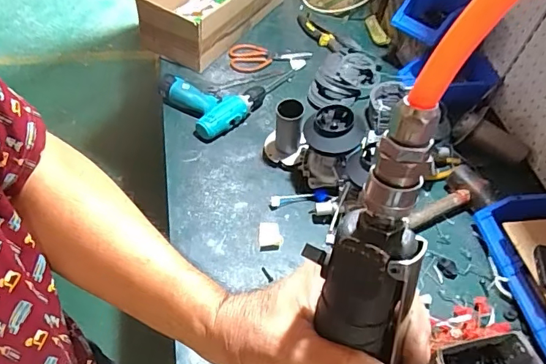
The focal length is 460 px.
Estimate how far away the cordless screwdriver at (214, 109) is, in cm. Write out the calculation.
Edges: (162, 88), (264, 101)
True size parallel to the image plane ≈ 23.1 cm
Size in the image = √((264 − 162)² + (101 − 88)²) = 103 px
Depth = focal length × true size ÷ size in the image = 460 × 23.1 ÷ 103 = 103.2 cm
